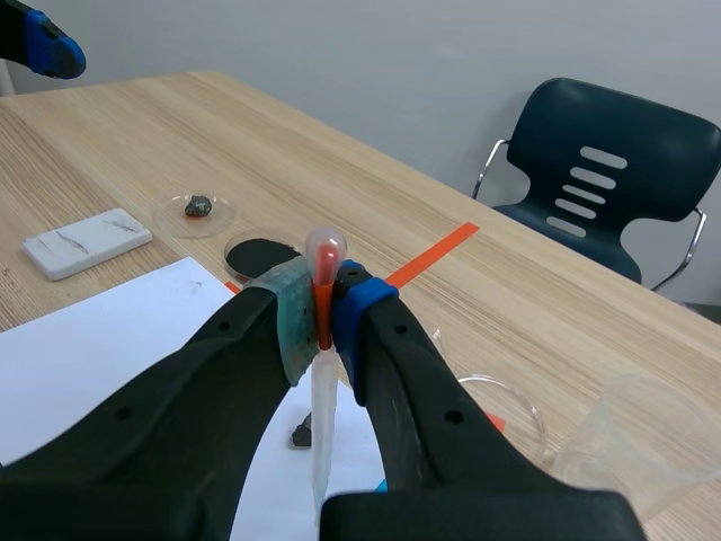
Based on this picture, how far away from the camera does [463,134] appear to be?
1237mm

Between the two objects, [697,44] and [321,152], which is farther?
[697,44]

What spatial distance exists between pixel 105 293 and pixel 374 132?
3.229 feet

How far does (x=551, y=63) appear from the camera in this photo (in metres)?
1.094

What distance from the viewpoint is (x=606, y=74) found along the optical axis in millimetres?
1101

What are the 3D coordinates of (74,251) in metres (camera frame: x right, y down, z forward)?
(-0.292, -0.016, 0.435)

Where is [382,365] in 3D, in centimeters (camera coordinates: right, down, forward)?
(0.3, 1.9, 8.6)

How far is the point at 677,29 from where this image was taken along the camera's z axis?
3.373 feet

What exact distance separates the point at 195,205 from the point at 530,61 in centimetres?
95.1

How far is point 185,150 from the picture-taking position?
2.094 feet

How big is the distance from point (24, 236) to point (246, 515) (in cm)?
37.9

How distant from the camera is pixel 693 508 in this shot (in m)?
0.339

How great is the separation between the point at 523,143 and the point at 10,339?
1077mm

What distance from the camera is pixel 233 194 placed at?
1.876 feet

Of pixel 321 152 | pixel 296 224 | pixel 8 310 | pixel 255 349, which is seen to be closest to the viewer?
pixel 255 349

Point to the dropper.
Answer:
(321, 372)

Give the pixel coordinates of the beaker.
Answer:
(638,438)

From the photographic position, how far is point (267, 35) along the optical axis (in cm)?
112.6
